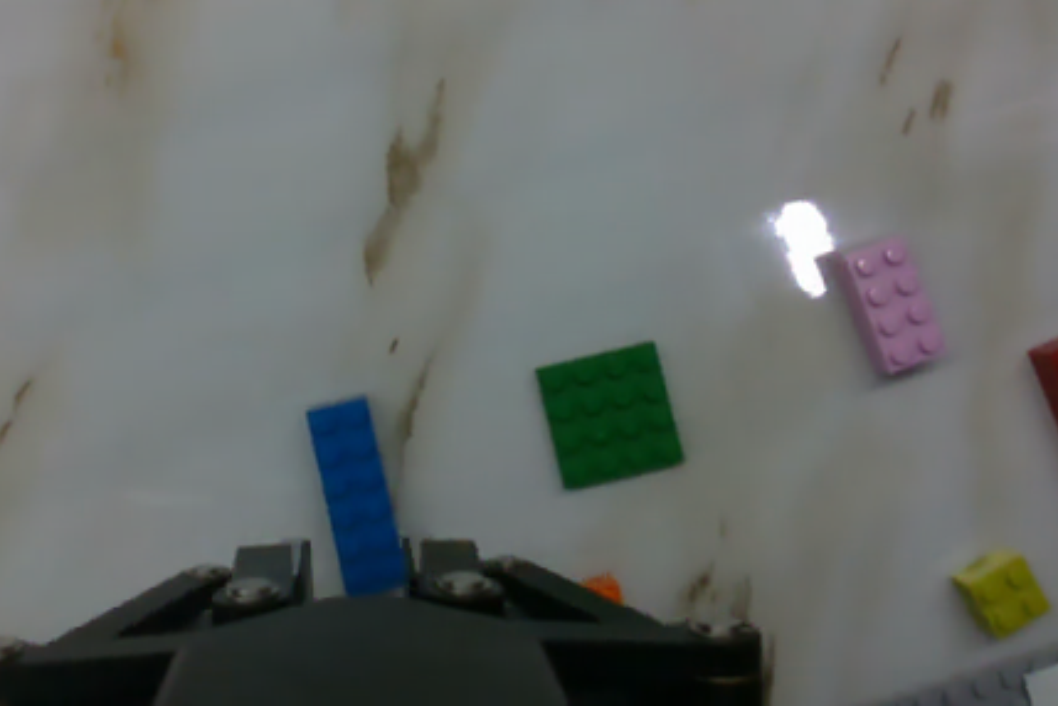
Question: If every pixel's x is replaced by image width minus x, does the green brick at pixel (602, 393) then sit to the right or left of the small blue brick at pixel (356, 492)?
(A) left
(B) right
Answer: A

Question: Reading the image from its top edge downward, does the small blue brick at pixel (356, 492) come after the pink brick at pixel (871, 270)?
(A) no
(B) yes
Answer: B

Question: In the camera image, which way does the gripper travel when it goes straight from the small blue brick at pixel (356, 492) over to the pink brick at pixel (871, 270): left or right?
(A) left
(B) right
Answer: B

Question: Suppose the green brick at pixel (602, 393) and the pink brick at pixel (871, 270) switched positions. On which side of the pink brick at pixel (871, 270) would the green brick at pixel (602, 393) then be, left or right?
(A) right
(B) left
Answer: A

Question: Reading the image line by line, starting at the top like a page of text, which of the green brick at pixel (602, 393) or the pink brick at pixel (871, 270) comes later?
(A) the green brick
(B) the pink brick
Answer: A

